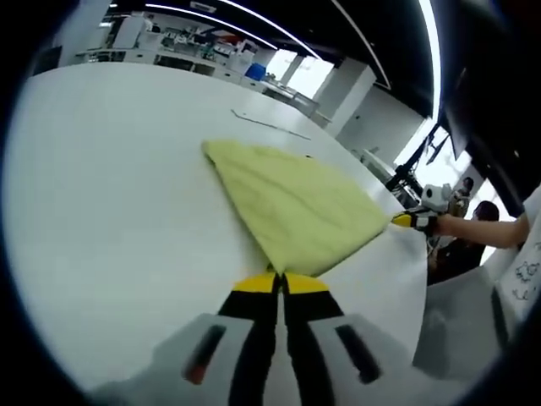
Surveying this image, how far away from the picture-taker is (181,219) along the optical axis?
0.432ft

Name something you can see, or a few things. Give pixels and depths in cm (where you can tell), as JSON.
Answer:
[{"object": "worktop", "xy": [110, 211]}, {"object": "garment", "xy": [296, 211], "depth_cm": 21.1}]

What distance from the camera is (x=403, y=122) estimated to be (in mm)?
3756

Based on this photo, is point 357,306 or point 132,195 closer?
point 132,195

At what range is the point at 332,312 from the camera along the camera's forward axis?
6.7 cm

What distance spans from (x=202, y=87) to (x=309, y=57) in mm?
6743

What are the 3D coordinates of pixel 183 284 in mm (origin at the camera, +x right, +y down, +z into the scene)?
(-63, 57, 96)

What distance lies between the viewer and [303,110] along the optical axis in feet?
8.547

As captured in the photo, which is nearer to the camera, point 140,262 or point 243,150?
point 140,262

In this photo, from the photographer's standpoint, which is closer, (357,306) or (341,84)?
(357,306)

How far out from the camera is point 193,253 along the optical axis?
0.118 metres

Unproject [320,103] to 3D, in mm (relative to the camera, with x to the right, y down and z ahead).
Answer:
(1124, -2507, 4144)

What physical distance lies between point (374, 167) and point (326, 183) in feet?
8.072

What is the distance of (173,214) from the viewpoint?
13.1cm

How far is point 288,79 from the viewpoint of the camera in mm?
5622

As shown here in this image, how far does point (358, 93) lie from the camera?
3729 millimetres

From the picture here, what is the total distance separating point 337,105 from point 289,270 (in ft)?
15.181

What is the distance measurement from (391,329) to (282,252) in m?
0.183
